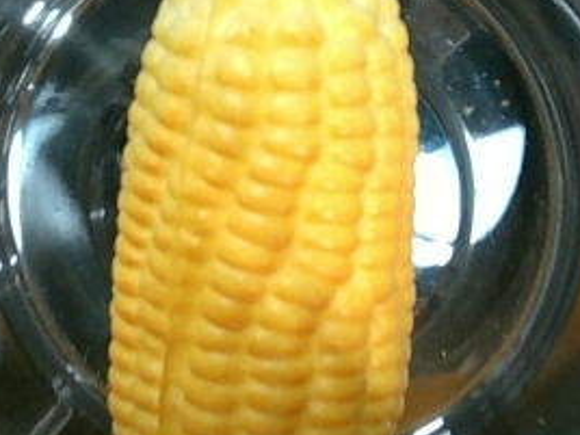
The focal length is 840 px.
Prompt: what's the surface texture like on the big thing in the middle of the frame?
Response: bumpy, in rows

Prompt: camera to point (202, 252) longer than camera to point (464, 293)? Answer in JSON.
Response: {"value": false}

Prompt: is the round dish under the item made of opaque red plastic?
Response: no, it's clear and see-through

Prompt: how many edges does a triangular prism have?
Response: 9 edges

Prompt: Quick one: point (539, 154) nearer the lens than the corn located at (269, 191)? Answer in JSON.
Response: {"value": false}

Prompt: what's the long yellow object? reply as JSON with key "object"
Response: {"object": "corn cob"}

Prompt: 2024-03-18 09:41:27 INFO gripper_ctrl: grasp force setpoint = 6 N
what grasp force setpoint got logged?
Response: 6 N

